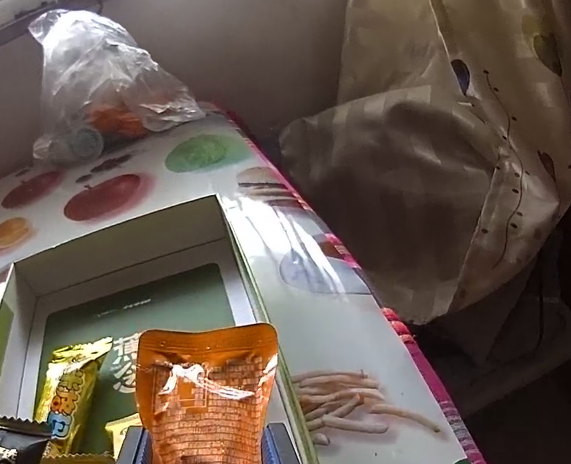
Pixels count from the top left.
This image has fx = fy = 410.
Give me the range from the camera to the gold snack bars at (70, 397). around 16.0 cm
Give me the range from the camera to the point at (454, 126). around 49.7 cm
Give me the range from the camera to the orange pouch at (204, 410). around 12.3 cm
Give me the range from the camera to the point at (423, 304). around 51.1 cm
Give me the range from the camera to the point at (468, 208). around 48.9 cm
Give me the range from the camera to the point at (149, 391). around 12.6 cm
